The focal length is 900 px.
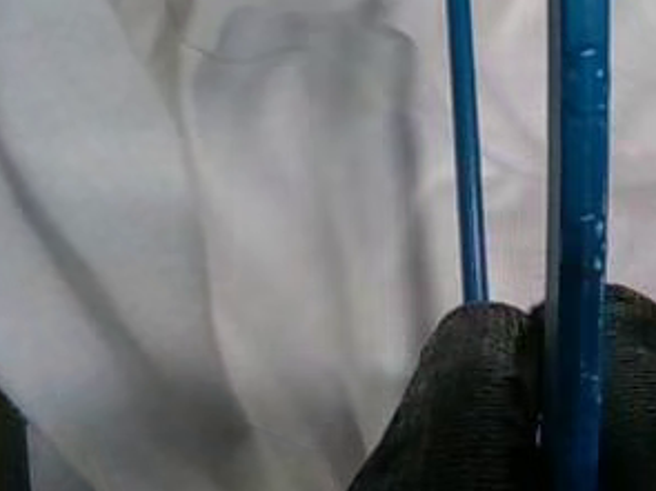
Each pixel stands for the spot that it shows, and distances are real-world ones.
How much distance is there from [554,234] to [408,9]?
120 millimetres

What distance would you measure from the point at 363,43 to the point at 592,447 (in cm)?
11.8

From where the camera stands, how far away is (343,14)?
169 millimetres

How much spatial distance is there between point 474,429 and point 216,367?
8.0 centimetres

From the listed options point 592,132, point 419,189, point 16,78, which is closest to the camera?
point 592,132

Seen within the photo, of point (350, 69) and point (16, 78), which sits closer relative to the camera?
point (16, 78)

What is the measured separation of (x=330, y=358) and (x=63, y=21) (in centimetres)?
6.6

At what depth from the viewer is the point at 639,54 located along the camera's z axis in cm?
21.5

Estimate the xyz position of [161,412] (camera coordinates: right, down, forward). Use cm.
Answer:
(-2.4, 2.5, 14.0)

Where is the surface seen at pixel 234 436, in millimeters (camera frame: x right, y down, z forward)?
(-14, 30, 144)

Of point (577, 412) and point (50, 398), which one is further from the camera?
point (50, 398)

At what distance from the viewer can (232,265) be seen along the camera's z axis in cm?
14.6

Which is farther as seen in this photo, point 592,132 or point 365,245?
point 365,245

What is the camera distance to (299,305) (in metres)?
0.151

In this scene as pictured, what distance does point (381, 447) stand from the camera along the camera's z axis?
72 millimetres

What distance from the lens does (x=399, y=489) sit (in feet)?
0.214

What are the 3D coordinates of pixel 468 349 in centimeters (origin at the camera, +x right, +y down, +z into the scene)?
(1.2, 0.9, 7.8)

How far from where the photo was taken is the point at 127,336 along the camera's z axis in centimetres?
13.7

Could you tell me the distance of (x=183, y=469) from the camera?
0.141 m

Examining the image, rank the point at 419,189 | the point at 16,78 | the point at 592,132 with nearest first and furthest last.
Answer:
1. the point at 592,132
2. the point at 16,78
3. the point at 419,189

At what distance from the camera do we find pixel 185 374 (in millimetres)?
141
